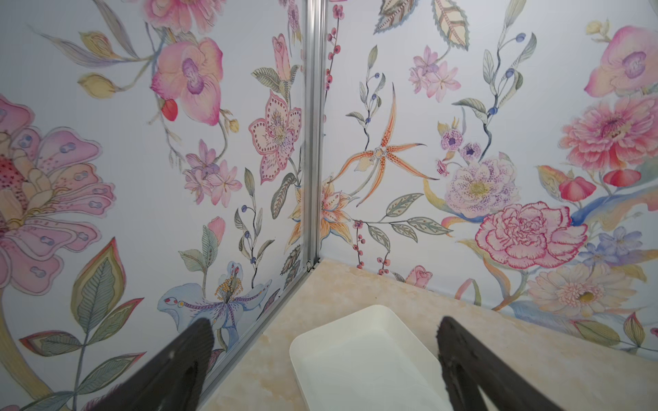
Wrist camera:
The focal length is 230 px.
**How far off is the white tray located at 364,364 from the fingertips in each gripper direction? Use centimeters.**
right 6.0 cm; down 28.5 cm; forward 14.8 cm

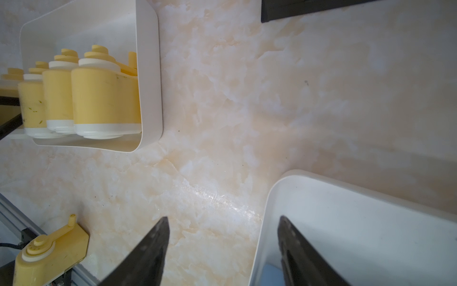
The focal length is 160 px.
**How far off is the white storage box located at 116,24 from the fingertips in each gripper direction? Use centimeters.**
left 16.5 cm; up 12.4 cm; forward 22.5 cm

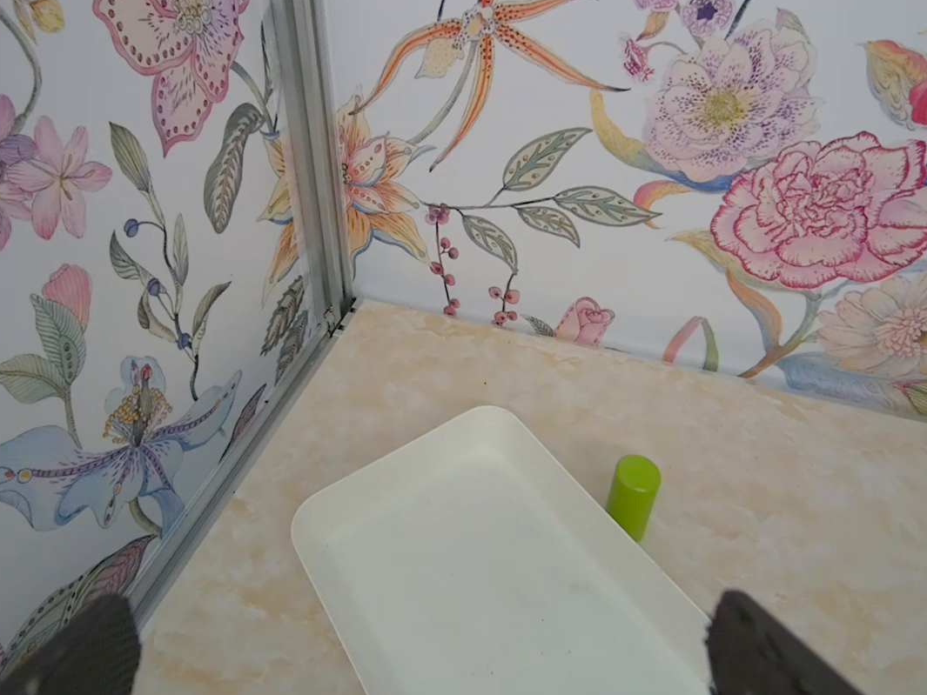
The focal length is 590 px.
**How far off is the white tray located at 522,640 from the fingertips in each gripper direction? Use centimeters.**
right 6.2 cm; down 26.3 cm; forward 17.7 cm

